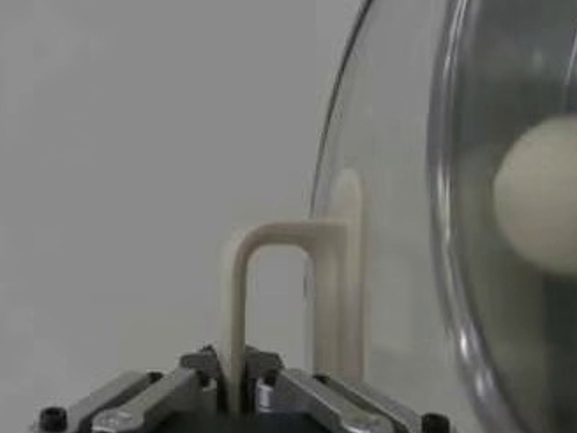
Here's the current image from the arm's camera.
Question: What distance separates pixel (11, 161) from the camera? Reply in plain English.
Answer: As far as I can tell, pixel (11, 161) is 48.2 centimeters from the camera.

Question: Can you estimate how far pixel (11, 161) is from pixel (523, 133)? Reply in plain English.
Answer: Pixel (523, 133) and pixel (11, 161) sit about 39.8 centimeters from each other.

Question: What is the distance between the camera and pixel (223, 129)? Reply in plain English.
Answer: The distance from the camera to pixel (223, 129) is 50.2 centimeters.

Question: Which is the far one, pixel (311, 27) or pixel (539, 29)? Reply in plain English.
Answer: Between pixel (311, 27) and pixel (539, 29), the more distant from the lens is pixel (311, 27).

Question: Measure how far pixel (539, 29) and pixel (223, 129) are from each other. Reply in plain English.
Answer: Pixel (223, 129) lies at a distance from pixel (539, 29) of about 26.4 centimeters.

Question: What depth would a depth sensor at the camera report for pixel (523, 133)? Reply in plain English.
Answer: From the viewpoint of this photo, pixel (523, 133) is 32.6 centimeters away.

